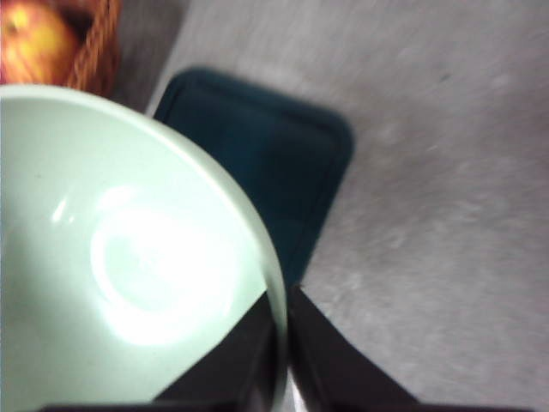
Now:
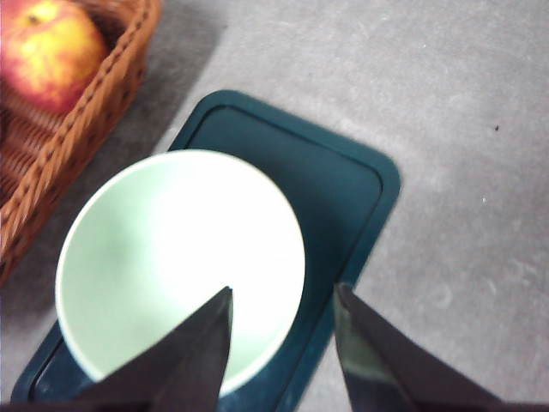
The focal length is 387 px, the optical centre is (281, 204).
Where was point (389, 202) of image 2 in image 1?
[344, 158]
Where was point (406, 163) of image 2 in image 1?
[359, 120]
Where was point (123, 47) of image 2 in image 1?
[91, 42]
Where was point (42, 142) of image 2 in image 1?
hidden
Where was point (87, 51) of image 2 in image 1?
[61, 51]
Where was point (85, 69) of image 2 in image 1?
[62, 68]
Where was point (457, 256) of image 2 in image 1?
[407, 201]
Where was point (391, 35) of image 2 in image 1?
out of view
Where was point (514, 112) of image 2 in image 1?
[461, 60]
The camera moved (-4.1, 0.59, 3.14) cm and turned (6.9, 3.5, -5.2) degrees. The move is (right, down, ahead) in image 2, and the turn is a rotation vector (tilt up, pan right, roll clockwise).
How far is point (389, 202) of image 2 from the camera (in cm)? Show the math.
Match in image 1: (344, 158)
Lens distortion: small
Without the rotation = (344, 158) rotated by (-6.9, -3.5, 5.2) degrees = (321, 210)
Shift in x = 321 - 389 = -68 px
Pixels from centre = 321 - 281 = 40 px
Depth = (focal length * move right - pixels from centre * move ahead) / shift = (387 * (-4.1) - 40 * 3.14) / (-68) = (-1586.7 - 125.6) / (-68) = -1712.3 / (-68) = 25.2 cm
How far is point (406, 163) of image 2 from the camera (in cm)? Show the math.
Match in image 1: (359, 120)
Lens distortion: small
Without the rotation = (359, 120) rotated by (-6.9, -3.5, 5.2) degrees = (339, 174)
Shift in x = 339 - 406 = -67 px
Pixels from centre = 339 - 281 = 58 px
Depth = (focal length * move right - pixels from centre * move ahead) / shift = (387 * (-4.1) - 58 * 3.14) / (-67) = (-1586.7 - 182.12) / (-67) = -1768.82 / (-67) = 26.4 cm
